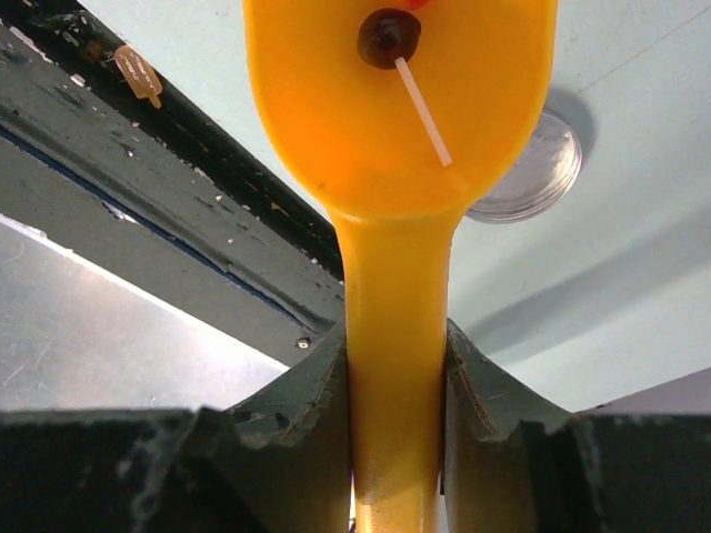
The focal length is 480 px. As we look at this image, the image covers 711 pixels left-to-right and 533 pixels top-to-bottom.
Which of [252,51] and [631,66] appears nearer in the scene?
[252,51]

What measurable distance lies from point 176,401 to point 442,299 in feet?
1.54

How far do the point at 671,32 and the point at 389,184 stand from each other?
243 mm

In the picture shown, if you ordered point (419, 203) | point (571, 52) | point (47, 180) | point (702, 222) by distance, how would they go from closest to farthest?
point (419, 203), point (571, 52), point (47, 180), point (702, 222)

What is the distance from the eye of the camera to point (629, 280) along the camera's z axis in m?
0.39

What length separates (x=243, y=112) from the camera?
27.5cm

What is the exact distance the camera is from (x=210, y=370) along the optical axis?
1.532 feet

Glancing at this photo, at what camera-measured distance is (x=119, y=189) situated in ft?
1.02

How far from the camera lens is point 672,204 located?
1.081 ft

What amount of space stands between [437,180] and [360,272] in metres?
0.02

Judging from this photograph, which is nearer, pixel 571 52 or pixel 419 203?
pixel 419 203

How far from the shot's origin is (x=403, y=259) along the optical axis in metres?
0.10

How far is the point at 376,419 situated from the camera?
0.11 m

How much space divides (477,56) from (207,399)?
48.1 centimetres

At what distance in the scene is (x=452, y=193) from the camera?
9.2cm

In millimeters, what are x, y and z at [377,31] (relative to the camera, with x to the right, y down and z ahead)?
(5, -55, 112)

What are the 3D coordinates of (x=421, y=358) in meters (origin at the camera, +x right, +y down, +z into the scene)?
(0.014, 0.020, 0.103)
